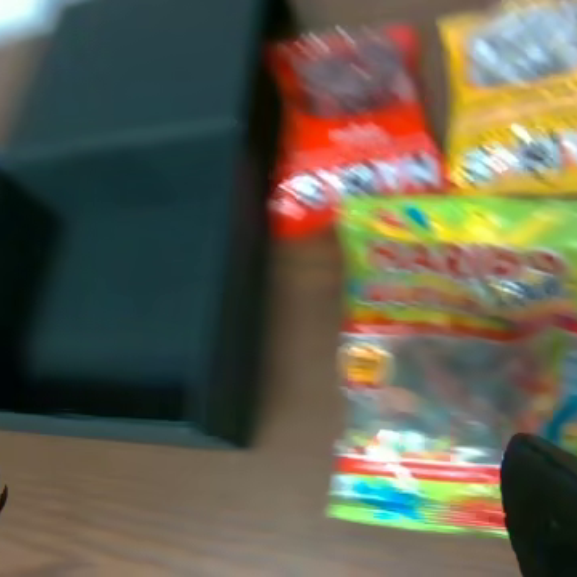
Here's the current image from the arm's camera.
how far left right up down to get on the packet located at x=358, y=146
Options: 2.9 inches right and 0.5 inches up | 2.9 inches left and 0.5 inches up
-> 2.9 inches right and 0.5 inches up
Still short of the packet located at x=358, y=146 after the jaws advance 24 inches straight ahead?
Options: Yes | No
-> No
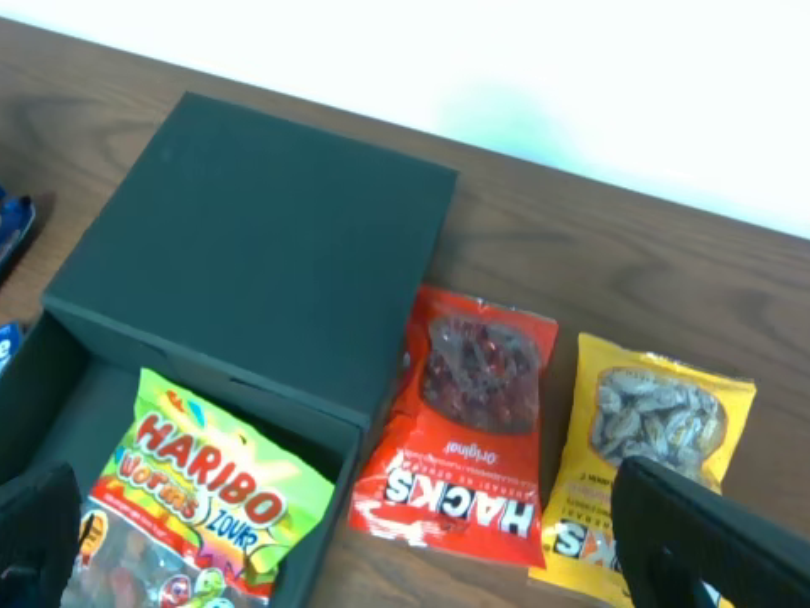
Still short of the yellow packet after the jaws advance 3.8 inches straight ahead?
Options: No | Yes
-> Yes
